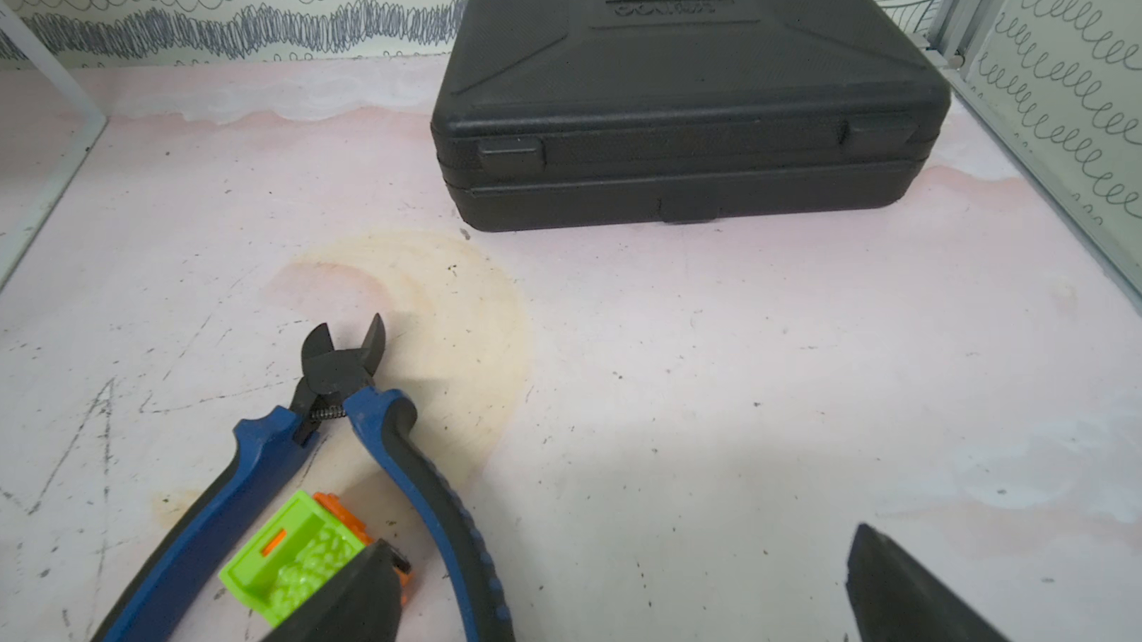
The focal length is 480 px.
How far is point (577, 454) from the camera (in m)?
0.175
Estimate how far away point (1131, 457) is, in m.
0.171
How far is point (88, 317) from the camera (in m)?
0.219
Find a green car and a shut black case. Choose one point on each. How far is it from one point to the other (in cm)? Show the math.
Green car: pixel (292, 558), depth ≈ 13.0 cm
Shut black case: pixel (682, 85), depth ≈ 21.0 cm
Difference in the image plane ≈ 19.3 cm
Depth difference = 21.0 - 13.0 = 8.0 cm
Total distance = √(difference in the image plane² + depth difference²) = √(19.3² + 8.0²) = 20.9 cm
